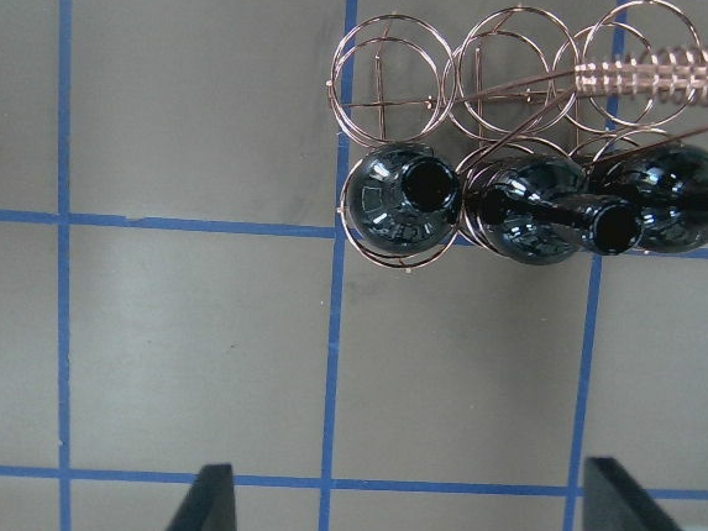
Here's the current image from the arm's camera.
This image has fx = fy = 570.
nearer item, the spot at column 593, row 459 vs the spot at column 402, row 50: the spot at column 593, row 459
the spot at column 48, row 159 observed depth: 504 millimetres
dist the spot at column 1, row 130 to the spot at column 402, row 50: 355 millimetres
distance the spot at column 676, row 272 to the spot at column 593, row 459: 456 millimetres
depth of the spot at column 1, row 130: 499 millimetres
